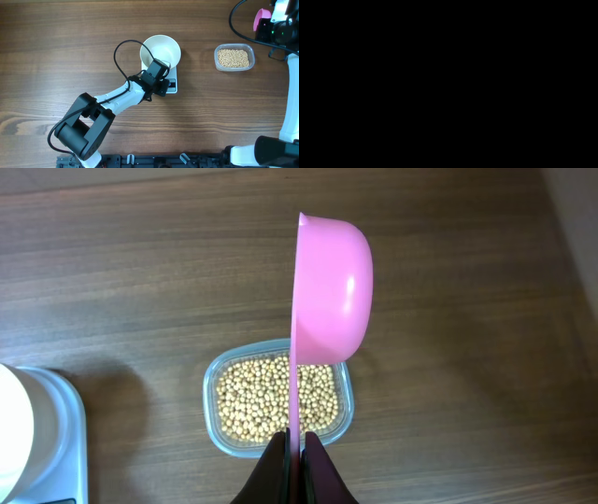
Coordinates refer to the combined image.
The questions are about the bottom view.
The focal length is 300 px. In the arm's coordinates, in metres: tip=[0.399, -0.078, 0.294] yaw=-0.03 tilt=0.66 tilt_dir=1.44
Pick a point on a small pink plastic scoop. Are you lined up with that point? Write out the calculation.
Small pink plastic scoop: pixel (332, 290)
Where the gripper would land if it went straight down: (278, 416)
Gap right in the picture: about 0.013 m
Gap up in the picture: about 0.053 m
Picture right, in the arm's axes = (cos(yaw), sin(yaw)) = (cos(-0.03), sin(-0.03)) = (1.000, -0.030)
Picture up, in the arm's axes = (-sin(yaw), cos(yaw)) = (0.030, 1.000)
Move = gap right * picture right + gap up * picture up = 0.013 * (1.000, -0.030) + 0.053 * (0.030, 1.000) = (0.015, 0.053) m
Goal = tip + move = (0.399, -0.078) + (0.015, 0.053) = (0.414, -0.025) m
Distance to move = sqrt(0.015^2 + 0.053^2) = 0.055 m
Lined up (within 0.02 m)? 0.055 >= 0.02, so no
